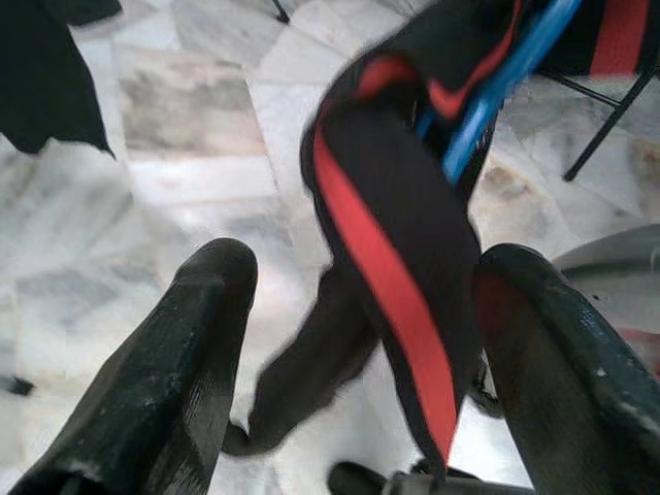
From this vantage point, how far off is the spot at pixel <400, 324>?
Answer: Roughly 113mm.
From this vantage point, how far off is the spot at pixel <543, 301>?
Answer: Roughly 73mm.
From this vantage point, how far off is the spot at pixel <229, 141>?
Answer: Roughly 970mm.
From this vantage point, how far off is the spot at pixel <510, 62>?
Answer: Roughly 130mm.
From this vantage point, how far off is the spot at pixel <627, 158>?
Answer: Roughly 1071mm.
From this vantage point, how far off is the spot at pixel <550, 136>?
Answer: Roughly 1083mm.
